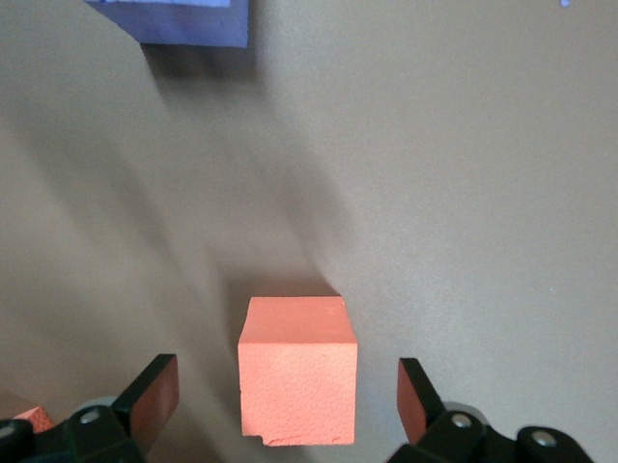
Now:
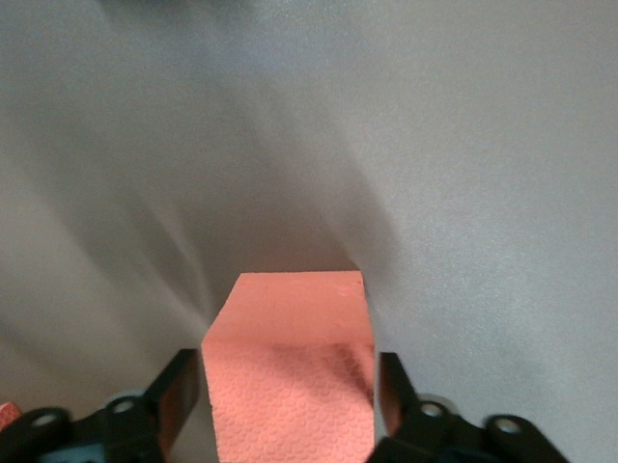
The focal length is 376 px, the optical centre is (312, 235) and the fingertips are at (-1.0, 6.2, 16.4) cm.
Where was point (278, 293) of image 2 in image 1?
[283, 312]
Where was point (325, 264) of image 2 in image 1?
[315, 291]
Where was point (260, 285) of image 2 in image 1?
[268, 305]
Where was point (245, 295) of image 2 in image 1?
[260, 312]
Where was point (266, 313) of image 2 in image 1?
[278, 325]
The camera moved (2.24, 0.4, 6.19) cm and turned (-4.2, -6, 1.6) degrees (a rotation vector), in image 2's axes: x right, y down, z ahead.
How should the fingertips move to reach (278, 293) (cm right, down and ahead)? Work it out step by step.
Same point in image 1: (283, 312)
Lens distortion: small
Corrected for the turn = (283, 312) rotated by (4.2, 6, -1.6) degrees = (324, 284)
Shift in x = 324 - 278 = 46 px
Pixels from centre = 324 - 312 = 12 px
Depth = (focal length × move right - pixels from centre × move ahead) / shift = (376 × 2.24 - 12 × 6.19) / 46 = (842.24 - 74.28) / 46 = 767.96 / 46 = 16.7 cm
Right of the camera = (x - centre x) × depth / focal length = (278 - 312) × 16.7 / 376 = -1.5 cm
Down from the camera = (y - centre y) × depth / focal length = (293 - 235) × 16.7 / 376 = 2.6 cm
From the fingertips = (right, down, depth) - fingertips = (-1.5, 2.6, 16.7) - (-1.0, 6.2, 16.4) = (-0.5, -3.6, 0.3) cm
Between the fingers? no
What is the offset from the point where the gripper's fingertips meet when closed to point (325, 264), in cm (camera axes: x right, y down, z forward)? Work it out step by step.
Same point in image 1: (315, 291)
Lens distortion: small
Corrected for the turn = (315, 291) rotated by (4.2, 6, -1.6) degrees = (356, 263)
Shift in x = 356 - 325 = 31 px
Pixels from centre = 356 - 312 = 44 px
Depth = (focal length × move right - pixels from centre × move ahead) / shift = (376 × 2.24 - 44 × 6.19) / 31 = (842.24 - 272.36) / 31 = 569.88 / 31 = 18.4 cm
Right of the camera = (x - centre x) × depth / focal length = (325 - 312) × 18.4 / 376 = 0.6 cm
Down from the camera = (y - centre y) × depth / focal length = (264 - 235) × 18.4 / 376 = 1.4 cm
From the fingertips = (right, down, depth) - fingertips = (0.6, 1.4, 18.4) - (-1.0, 6.2, 16.4) = (1.6, -4.8, 2.0) cm
Between the fingers? no
